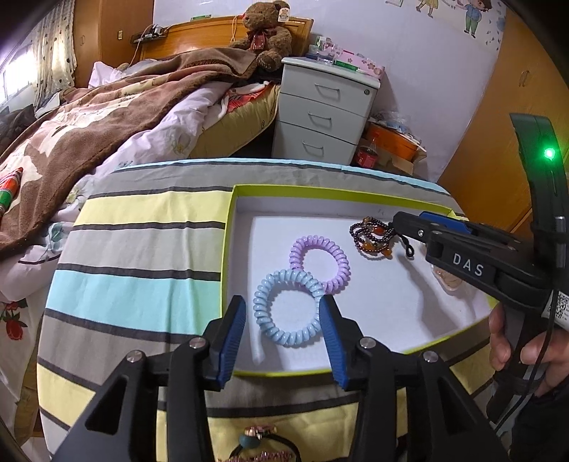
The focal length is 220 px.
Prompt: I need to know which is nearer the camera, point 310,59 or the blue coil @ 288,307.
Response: The blue coil @ 288,307 is in front.

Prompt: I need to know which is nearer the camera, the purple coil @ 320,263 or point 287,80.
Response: The purple coil @ 320,263 is in front.

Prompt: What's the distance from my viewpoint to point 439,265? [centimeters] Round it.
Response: Roughly 10 cm from the viewpoint.

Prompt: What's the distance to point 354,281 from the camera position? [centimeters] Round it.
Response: Somewhere near 18 cm.

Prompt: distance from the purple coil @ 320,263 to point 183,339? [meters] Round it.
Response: ~0.12 m

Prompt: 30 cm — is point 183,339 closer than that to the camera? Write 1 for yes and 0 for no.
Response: 1

